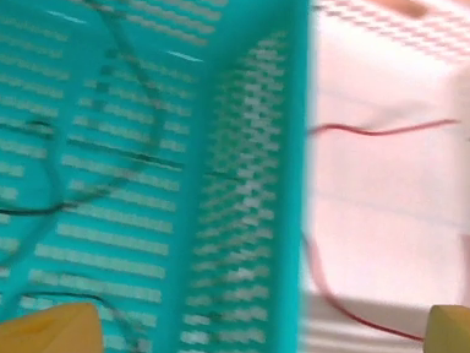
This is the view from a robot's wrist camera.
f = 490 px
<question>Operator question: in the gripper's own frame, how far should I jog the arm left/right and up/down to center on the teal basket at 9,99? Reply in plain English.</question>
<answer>The sideways and vertical offset from the gripper's axis to the teal basket at 9,99 is 16 centimetres left and 4 centimetres down.</answer>
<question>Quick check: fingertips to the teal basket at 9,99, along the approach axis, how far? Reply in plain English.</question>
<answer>The axial distance from the jaws to the teal basket at 9,99 is 23 centimetres.</answer>
